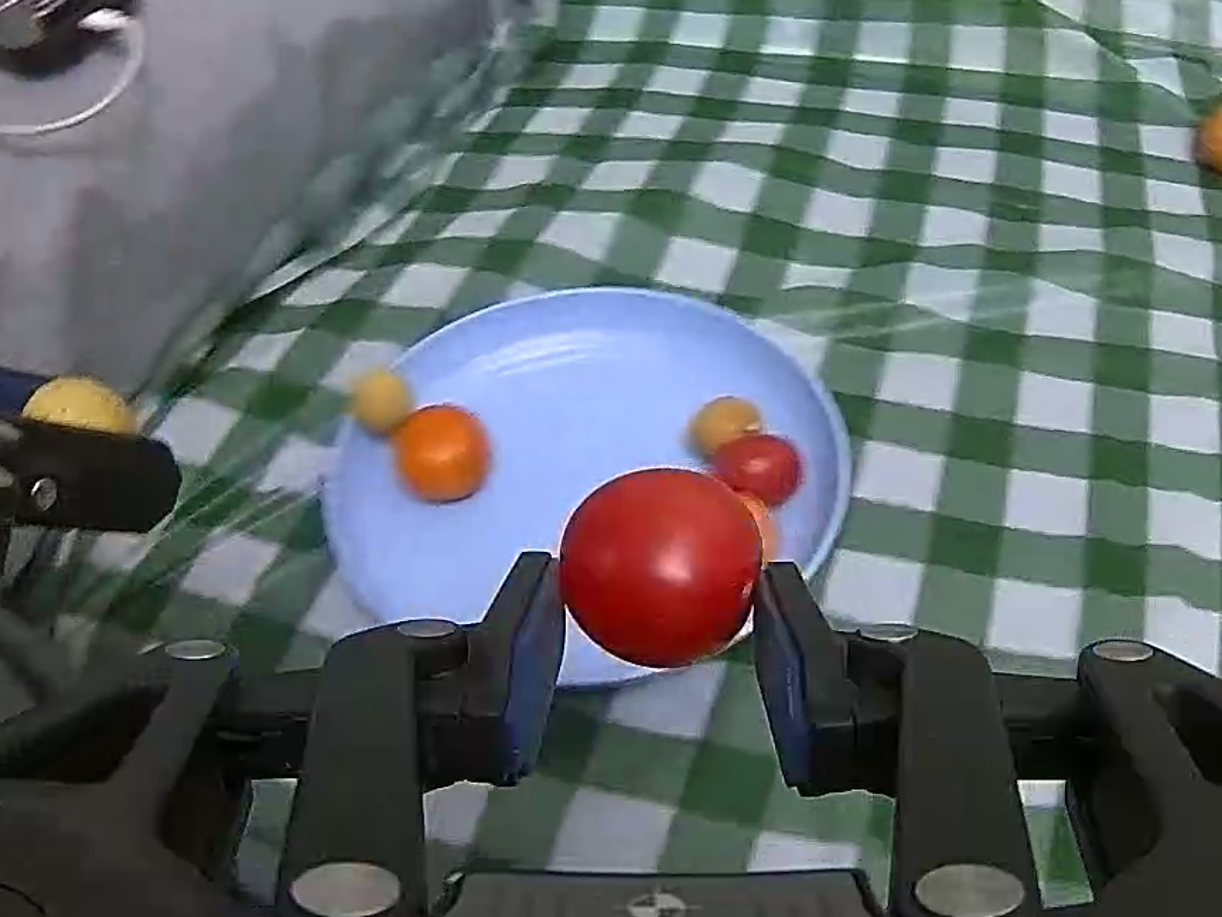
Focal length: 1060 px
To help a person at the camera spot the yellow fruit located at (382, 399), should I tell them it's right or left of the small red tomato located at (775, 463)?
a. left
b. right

a

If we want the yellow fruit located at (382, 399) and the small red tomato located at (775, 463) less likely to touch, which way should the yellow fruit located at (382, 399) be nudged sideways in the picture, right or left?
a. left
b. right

a

